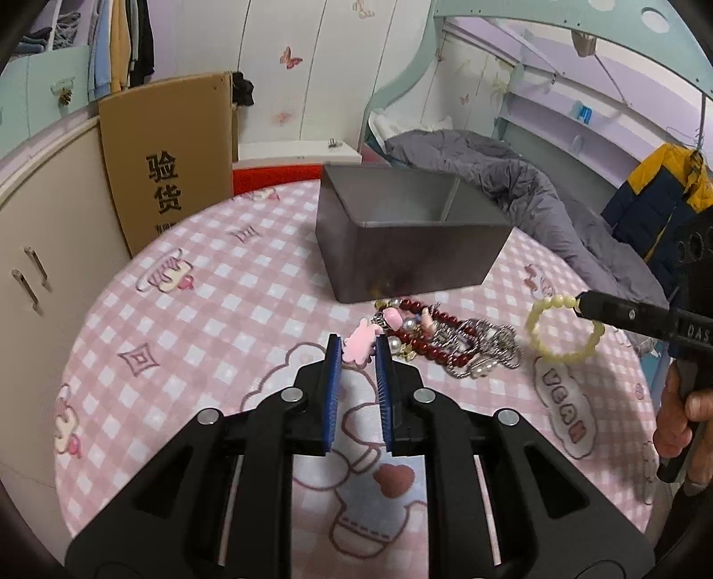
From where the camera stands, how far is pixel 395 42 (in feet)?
3.809

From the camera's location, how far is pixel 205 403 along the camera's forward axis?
0.402 feet

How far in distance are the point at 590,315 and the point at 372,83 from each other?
1.657 m

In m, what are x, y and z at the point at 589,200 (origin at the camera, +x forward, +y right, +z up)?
(1.242, 1.472, 0.472)

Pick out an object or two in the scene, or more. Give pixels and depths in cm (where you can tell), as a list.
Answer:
- pale yellow-green beaded bracelet (563, 330)
- pink-and-white checked tablecloth (214, 285): 18.4 cm
- dark grey rectangular metal box (410, 243): 17.1 cm
- small pink flower-shaped charm (362, 344): 13.4 cm

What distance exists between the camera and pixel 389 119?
1.462 m

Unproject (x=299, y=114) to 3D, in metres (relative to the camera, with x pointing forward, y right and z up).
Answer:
(1.331, -0.330, 0.898)

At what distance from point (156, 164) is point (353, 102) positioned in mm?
1164

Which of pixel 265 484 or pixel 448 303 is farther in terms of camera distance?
pixel 448 303

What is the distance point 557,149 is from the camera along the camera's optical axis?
137.8 cm

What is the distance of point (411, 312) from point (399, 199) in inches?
4.52

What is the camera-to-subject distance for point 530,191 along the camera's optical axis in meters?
0.914

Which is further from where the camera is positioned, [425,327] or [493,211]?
[493,211]

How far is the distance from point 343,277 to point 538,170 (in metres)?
1.102

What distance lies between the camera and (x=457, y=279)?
21.8 centimetres

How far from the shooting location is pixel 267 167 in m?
1.170

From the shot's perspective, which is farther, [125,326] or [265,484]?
[125,326]

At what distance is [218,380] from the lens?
0.135 metres
